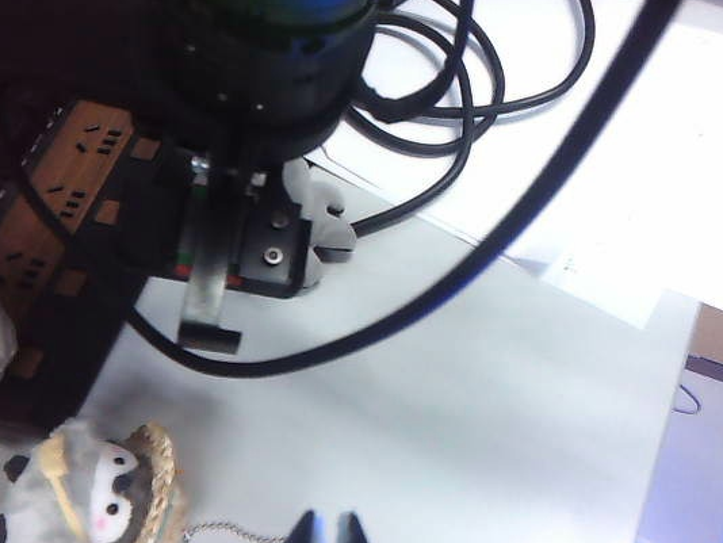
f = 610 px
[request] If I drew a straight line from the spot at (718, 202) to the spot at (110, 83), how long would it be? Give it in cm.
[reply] About 31.4 centimeters apart.
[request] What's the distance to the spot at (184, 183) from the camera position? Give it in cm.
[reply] Depth: 19.3 centimeters.
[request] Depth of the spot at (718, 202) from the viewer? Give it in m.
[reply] The depth is 0.336 meters.
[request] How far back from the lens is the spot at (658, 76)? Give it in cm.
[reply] Estimated at 38.7 centimeters.
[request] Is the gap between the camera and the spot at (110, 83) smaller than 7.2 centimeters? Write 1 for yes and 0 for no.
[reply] 0
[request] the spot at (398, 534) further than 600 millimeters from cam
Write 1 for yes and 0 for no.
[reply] 0
